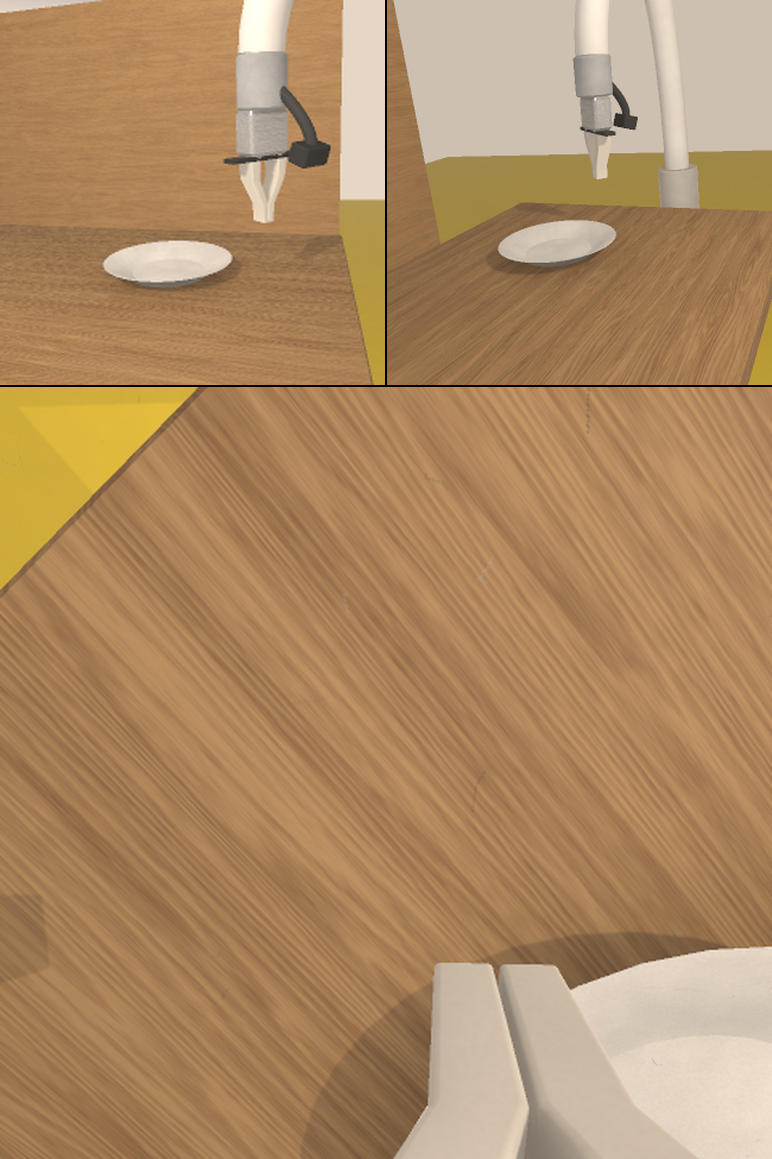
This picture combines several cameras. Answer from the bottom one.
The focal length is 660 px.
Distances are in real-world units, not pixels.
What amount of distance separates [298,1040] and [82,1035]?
0.06 meters

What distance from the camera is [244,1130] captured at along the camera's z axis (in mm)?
200

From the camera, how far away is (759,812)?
0.16 m

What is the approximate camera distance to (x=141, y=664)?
15.7cm

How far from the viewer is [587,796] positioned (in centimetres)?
16.4

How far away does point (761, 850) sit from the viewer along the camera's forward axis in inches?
6.60

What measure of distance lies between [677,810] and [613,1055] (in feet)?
0.23

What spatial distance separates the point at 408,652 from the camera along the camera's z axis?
0.508 ft

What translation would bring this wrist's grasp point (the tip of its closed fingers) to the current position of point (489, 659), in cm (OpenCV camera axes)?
(1.0, -6.0, 6.8)

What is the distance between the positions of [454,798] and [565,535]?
0.217 feet

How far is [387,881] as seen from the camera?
0.17 metres

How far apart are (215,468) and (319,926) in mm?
115

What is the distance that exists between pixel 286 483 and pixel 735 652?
0.11m

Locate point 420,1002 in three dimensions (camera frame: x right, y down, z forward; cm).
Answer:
(1.0, 6.4, 18.4)

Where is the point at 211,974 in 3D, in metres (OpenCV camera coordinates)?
(-0.049, 0.056, 0.184)

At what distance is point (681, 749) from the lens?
0.16 metres

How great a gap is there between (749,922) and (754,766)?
0.143 ft

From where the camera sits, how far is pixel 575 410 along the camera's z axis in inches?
5.45

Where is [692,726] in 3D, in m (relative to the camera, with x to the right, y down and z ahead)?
(0.073, -0.011, 0.158)
